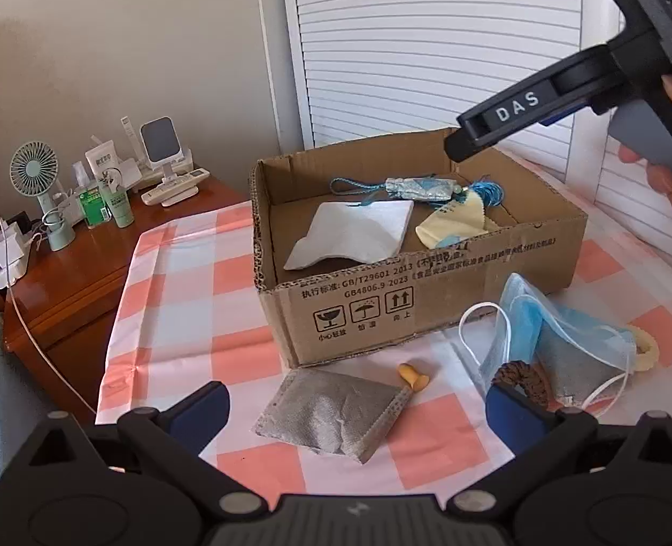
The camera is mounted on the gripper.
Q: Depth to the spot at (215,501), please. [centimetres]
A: 6.0 cm.
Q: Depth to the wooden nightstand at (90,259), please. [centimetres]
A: 57.6 cm.
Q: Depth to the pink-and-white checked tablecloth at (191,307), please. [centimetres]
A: 35.8 cm.
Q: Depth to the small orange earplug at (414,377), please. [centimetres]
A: 25.8 cm.
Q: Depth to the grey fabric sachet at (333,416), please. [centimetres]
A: 23.1 cm.
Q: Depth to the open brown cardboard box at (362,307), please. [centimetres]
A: 26.3 cm.
